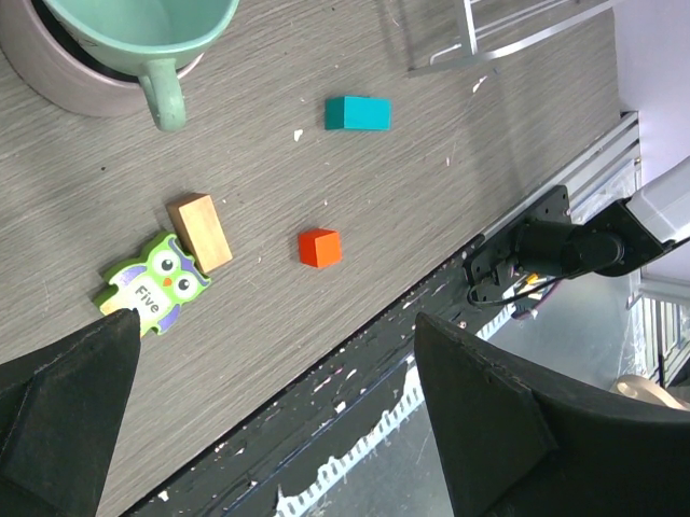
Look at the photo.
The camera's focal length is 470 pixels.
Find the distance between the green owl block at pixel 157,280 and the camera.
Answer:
31.6 centimetres.
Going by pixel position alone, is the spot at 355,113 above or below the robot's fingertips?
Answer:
Above.
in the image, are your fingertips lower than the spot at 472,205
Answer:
Yes.
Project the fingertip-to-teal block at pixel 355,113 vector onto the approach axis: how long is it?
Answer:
24.6 centimetres.
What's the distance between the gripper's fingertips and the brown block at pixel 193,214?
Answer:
18.2 centimetres.
